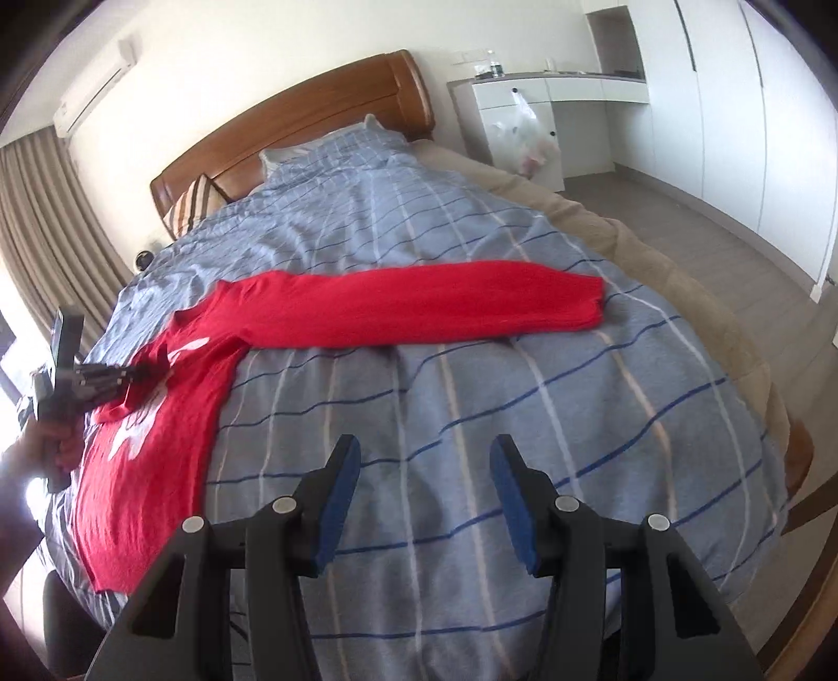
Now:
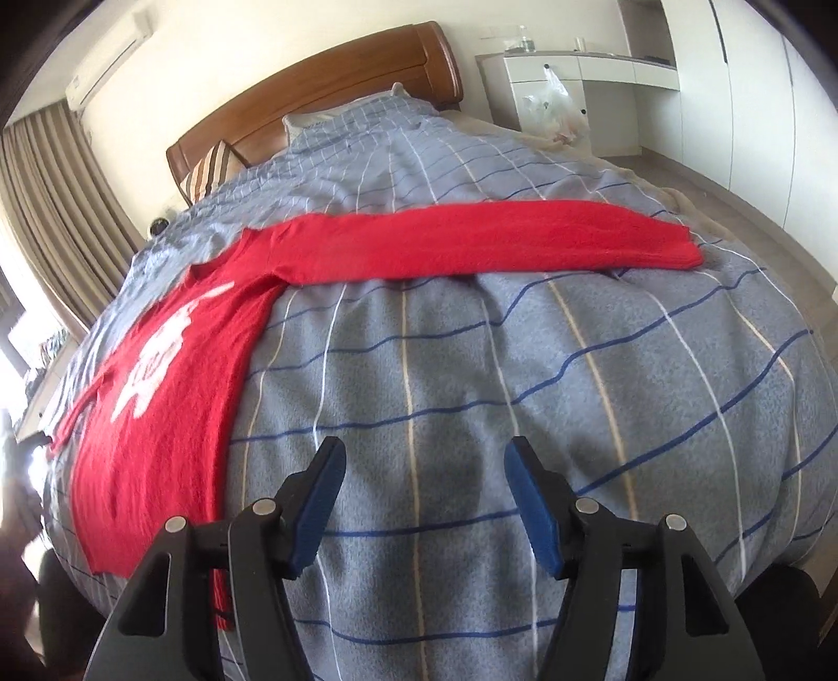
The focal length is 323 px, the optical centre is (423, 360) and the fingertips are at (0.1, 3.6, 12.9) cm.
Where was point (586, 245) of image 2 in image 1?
[488, 312]
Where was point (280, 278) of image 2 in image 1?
[244, 340]
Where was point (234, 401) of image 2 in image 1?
[207, 450]
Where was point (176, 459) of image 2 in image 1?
[165, 496]
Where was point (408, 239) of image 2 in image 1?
[345, 306]
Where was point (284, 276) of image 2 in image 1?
[247, 339]
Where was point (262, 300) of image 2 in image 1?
[229, 362]
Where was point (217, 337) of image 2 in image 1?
[194, 392]
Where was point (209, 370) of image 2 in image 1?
[188, 423]
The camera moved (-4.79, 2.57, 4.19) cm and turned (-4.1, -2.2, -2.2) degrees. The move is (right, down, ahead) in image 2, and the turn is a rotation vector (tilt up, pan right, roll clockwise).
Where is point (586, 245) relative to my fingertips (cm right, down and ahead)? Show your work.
Match in image 1: (488, 312)
Lens distortion: too large to triangulate
Estimated depth ≈ 18.4 cm
Right of the camera ≈ 10.7 cm
Down from the camera ≈ -7.6 cm
Offset = (right, down, depth) - fingertips = (10.7, -7.6, 18.4) - (0.1, 3.6, 12.9) = (10.6, -11.2, 5.5) cm
Between the fingers? no
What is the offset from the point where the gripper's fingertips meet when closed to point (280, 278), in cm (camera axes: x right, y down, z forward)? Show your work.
Match in image 1: (244, 340)
Lens distortion: too large to triangulate
Estimated depth ≈ 27.9 cm
Right of the camera ≈ -13.6 cm
Down from the camera ≈ -7.8 cm
Offset = (right, down, depth) - fingertips = (-13.6, -7.8, 27.9) - (0.1, 3.6, 12.9) = (-13.7, -11.4, 15.0) cm
Between the fingers? no
